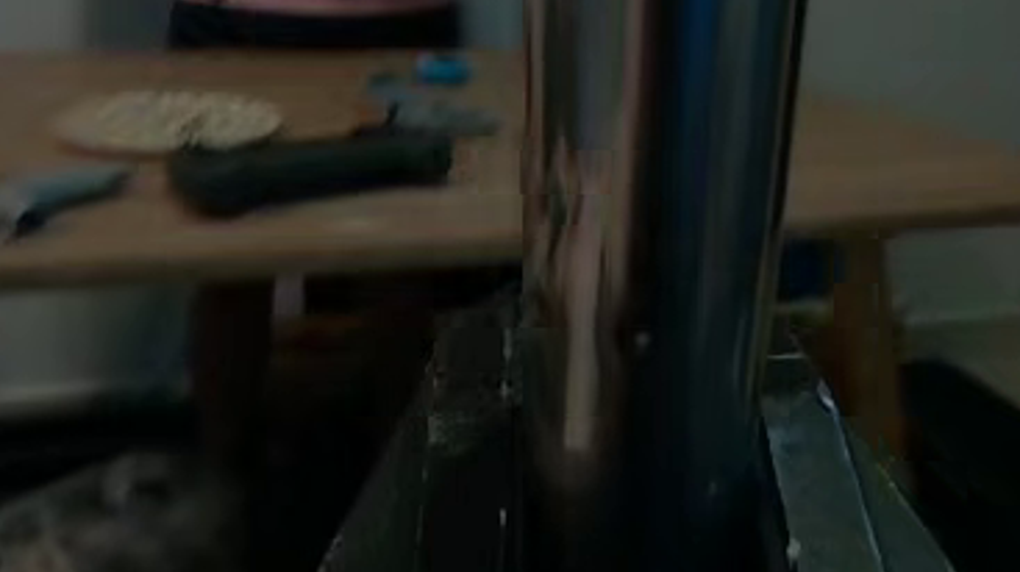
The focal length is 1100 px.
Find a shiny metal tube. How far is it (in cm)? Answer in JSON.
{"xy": [654, 362], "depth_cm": 6.9}
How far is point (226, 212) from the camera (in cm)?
66.8
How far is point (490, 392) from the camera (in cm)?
8.0
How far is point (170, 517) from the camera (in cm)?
120.3
